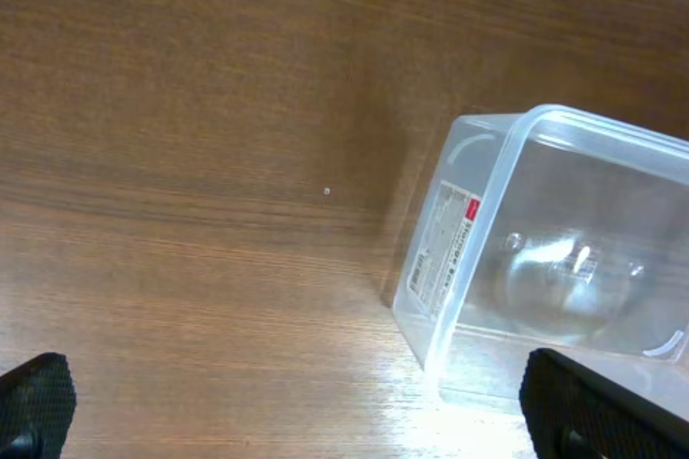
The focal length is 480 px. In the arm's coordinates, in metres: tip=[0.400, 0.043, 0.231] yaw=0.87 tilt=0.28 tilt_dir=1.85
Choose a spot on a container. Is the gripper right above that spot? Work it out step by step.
Container: pixel (587, 252)
Spot straight below the gripper: (246, 179)
Gap right in the picture ≈ 0.279 m
Gap up in the picture ≈ -0.067 m
Picture right, in the arm's axes = (cos(yaw), sin(yaw)) = (cos(0.87), sin(0.87)) = (0.645, 0.764)
Picture up, in the arm's axes = (-sin(yaw), cos(yaw)) = (-0.764, 0.645)
Move = gap right × picture right + gap up × picture up = 0.279 × (0.645, 0.764) + (-0.067) × (-0.764, 0.645) = (0.231, 0.170) m
Goal = tip + move = (0.400, 0.043) + (0.231, 0.170) = (0.631, 0.213) m
Length of the move = √(0.231² + 0.170²) = 0.287 m
Lined up (within 0.02 m)? 0.287 ≥ 0.02, so no
